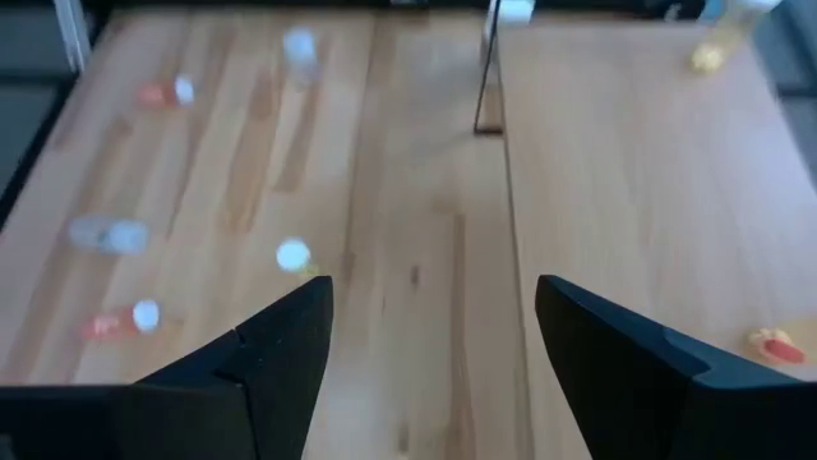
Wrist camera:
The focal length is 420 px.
### Give me the position of the white bottle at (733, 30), taking the gripper's closed fingertip point as the reference, in centimetres along the camera axes (x forward, y left, z up).
(16.7, -21.0, 15.0)

